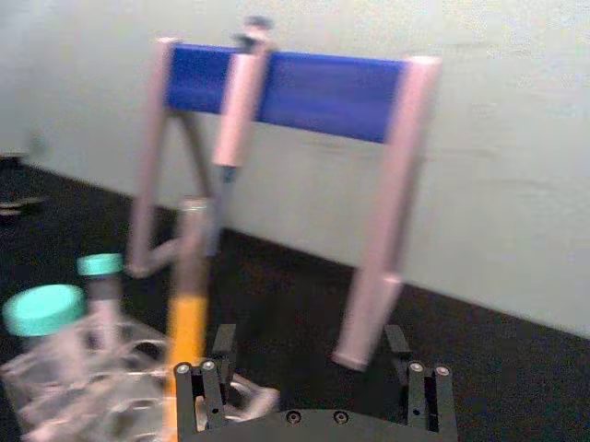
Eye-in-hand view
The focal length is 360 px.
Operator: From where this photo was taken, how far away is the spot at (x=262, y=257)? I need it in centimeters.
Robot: 51.1 cm
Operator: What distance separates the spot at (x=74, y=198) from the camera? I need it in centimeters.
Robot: 63.9 cm
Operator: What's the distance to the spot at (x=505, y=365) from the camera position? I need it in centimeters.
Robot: 35.6 cm
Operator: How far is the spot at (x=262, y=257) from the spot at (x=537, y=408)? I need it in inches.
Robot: 13.5 in
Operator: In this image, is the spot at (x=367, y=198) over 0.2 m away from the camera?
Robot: yep
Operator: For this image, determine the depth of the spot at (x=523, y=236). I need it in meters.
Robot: 0.400 m
